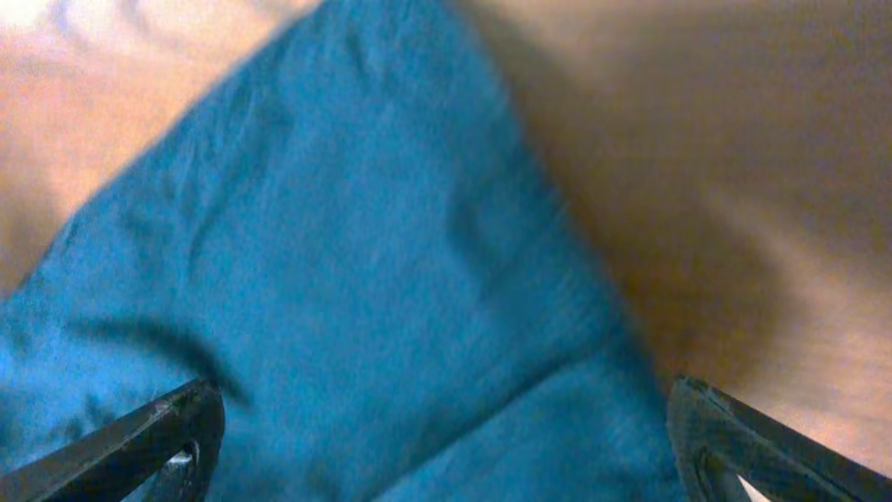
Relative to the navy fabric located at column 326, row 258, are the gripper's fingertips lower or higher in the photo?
Lower
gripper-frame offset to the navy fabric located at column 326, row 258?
Left: 5.4 cm, then down: 2.0 cm, then forward: 11.7 cm
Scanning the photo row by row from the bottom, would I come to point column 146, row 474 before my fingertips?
Yes
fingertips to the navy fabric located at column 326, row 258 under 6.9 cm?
No
